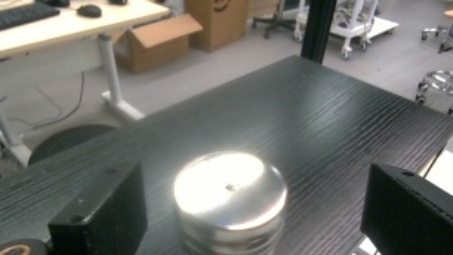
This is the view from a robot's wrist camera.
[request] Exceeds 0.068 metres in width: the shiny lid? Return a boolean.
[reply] false
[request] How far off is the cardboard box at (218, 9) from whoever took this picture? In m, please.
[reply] around 2.41 metres
